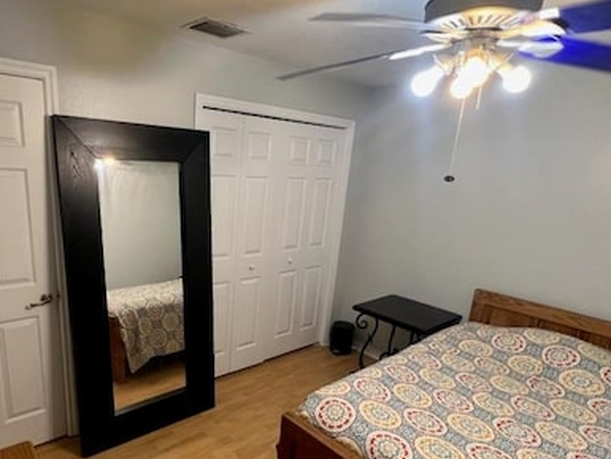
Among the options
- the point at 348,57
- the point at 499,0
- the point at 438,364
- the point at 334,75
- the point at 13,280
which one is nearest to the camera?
the point at 499,0

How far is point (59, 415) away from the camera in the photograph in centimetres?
204

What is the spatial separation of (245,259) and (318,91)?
4.54 ft

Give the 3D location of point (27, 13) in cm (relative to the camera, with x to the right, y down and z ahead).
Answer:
(-129, -98, 178)

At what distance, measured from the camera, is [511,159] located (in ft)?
9.68

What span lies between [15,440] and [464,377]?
97.2 inches

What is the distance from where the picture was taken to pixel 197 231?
2.45m

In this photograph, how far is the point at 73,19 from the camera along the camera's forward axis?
193 centimetres

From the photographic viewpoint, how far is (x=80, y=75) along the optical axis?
1972mm

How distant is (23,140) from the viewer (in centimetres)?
179

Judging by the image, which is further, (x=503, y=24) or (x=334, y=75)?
(x=334, y=75)

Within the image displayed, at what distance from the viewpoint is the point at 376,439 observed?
1.58 meters

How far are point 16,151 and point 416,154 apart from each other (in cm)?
273

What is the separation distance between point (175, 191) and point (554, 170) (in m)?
2.30

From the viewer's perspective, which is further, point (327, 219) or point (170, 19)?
point (327, 219)

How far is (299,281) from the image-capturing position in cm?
351

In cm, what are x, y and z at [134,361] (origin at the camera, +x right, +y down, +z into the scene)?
(-107, 82, 225)

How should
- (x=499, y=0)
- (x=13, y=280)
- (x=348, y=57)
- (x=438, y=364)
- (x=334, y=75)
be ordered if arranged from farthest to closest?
(x=334, y=75) → (x=348, y=57) → (x=438, y=364) → (x=13, y=280) → (x=499, y=0)

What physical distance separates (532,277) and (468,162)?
0.87 meters

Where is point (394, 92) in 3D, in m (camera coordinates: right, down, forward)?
(0.64, -1.04, 3.51)

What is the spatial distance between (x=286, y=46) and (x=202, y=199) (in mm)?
1028

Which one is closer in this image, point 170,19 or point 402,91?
point 170,19

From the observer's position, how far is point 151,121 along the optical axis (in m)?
2.28
